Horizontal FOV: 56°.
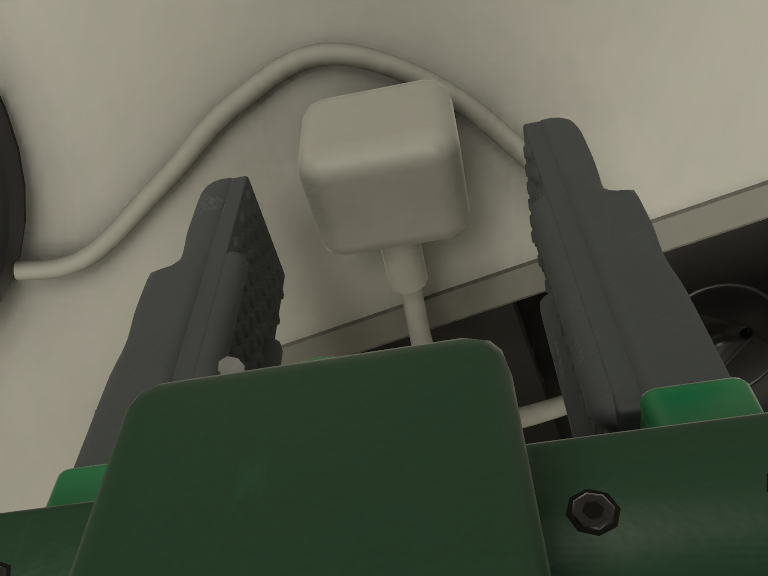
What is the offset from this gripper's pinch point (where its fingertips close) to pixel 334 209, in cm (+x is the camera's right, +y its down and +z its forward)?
(-1.3, 0.1, 0.3)

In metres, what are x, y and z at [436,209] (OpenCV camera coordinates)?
(0.012, -0.017, 0.161)

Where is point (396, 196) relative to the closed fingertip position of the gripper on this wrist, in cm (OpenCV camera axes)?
(0.0, -0.2, 0.1)

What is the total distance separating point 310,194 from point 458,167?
33 mm

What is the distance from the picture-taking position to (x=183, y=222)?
20.9 cm

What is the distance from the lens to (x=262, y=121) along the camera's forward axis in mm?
197

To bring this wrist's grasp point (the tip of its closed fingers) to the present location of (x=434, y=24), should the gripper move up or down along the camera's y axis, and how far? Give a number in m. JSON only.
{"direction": "up", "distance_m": 0.049}

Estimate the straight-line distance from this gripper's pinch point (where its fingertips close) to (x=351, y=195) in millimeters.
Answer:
10

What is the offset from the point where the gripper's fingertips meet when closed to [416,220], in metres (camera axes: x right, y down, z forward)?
(0.005, 0.003, 0.006)

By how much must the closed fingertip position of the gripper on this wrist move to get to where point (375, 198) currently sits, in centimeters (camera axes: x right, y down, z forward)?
(-0.4, -0.1, 0.1)

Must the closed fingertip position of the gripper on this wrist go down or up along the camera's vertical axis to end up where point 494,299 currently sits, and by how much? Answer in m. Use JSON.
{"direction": "down", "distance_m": 0.021}

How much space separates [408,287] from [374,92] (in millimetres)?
48

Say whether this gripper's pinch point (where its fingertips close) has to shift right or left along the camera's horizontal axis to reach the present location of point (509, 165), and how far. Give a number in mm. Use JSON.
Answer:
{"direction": "right", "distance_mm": 32}

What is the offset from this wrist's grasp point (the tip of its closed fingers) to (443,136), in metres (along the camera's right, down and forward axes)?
(0.010, -0.014, -0.006)

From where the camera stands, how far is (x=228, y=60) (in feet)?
0.627

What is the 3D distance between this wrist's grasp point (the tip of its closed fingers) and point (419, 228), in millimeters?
10

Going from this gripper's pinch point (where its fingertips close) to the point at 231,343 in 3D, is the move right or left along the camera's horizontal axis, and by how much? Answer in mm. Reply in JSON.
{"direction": "left", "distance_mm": 28}

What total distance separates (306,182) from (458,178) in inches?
1.30

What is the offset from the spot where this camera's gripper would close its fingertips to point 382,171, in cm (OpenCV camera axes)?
(-0.3, -0.7, -0.4)

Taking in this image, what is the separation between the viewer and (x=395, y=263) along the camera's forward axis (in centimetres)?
17.7
